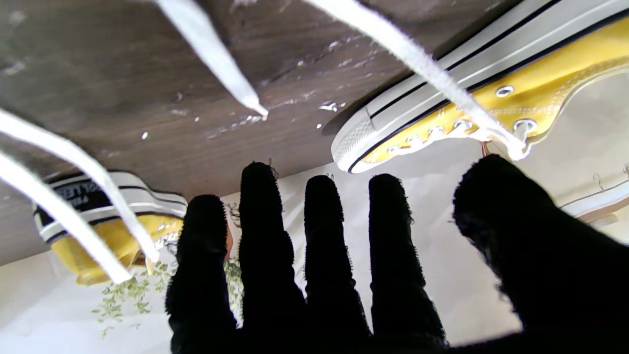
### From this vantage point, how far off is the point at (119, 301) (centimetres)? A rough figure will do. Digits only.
40

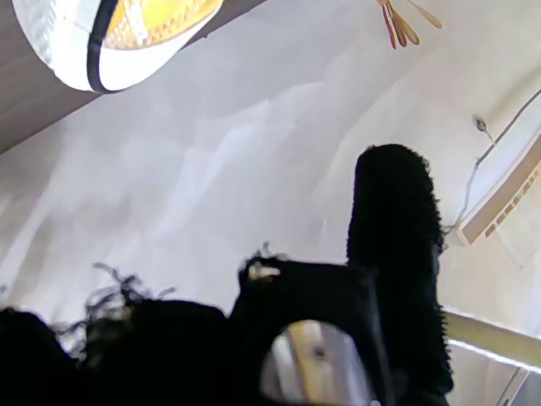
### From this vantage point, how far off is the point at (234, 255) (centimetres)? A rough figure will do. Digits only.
49

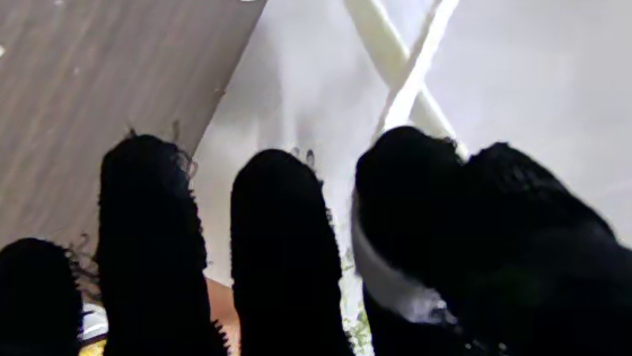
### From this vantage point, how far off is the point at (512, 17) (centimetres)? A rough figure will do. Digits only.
51

